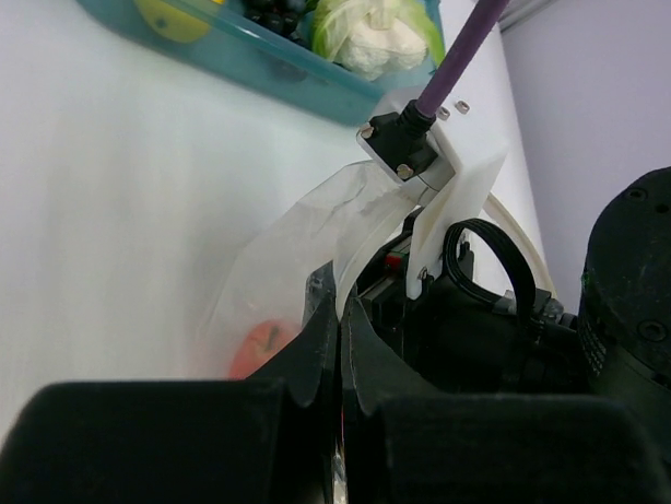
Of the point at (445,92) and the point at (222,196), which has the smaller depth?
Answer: point at (445,92)
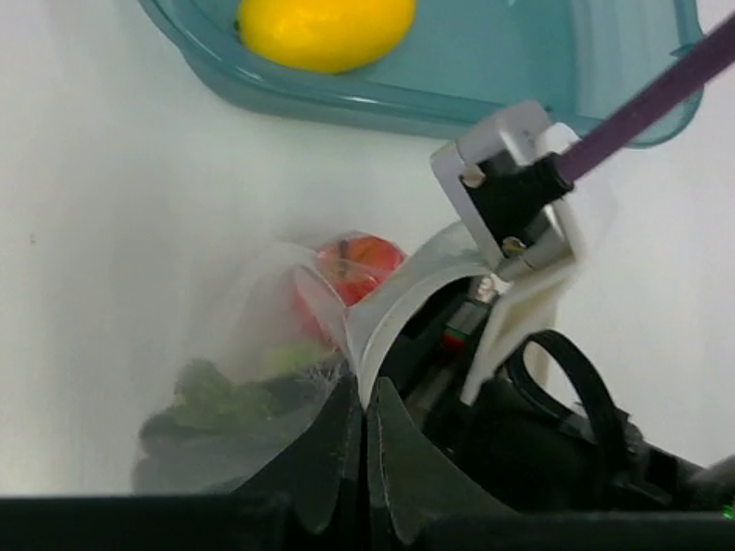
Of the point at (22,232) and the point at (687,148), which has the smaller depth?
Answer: point at (22,232)
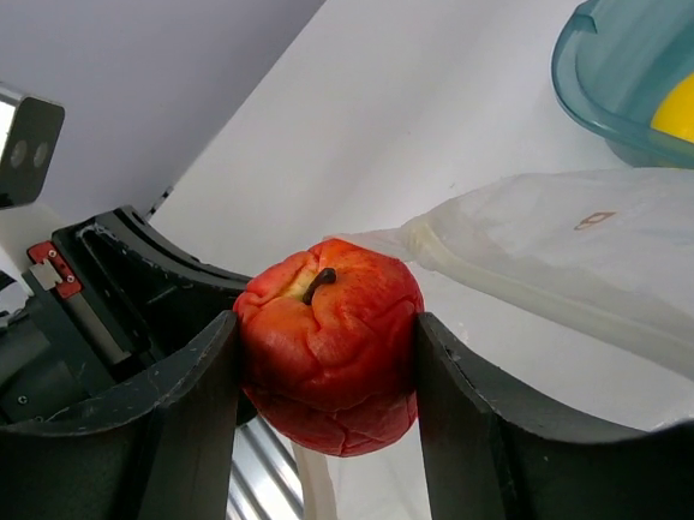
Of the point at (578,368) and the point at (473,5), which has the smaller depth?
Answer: point at (578,368)
